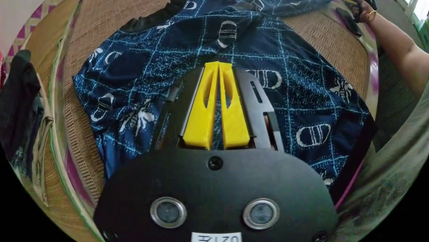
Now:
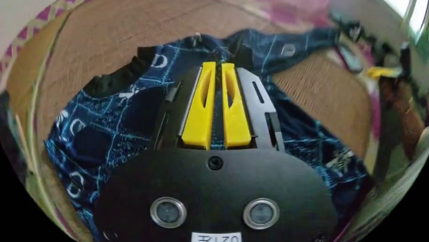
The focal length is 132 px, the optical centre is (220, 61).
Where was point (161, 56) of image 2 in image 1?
[191, 2]
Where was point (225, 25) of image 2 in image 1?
out of view
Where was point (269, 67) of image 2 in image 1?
[278, 12]
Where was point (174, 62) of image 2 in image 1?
[202, 6]
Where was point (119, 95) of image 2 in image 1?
[157, 27]
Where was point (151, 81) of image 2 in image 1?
[185, 17]
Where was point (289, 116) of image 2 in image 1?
[294, 42]
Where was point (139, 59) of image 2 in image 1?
[172, 5]
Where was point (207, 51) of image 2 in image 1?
[228, 0]
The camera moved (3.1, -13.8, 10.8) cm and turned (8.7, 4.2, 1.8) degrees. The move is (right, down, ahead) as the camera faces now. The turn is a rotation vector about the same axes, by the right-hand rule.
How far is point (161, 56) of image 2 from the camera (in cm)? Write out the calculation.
Same point in image 1: (191, 2)
Lens distortion: too large to triangulate
Depth by eye ≈ 39.8 cm
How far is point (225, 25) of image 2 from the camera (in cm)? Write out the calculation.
Same point in image 1: out of view, so can't triangulate
Depth by eye ≈ 58.1 cm
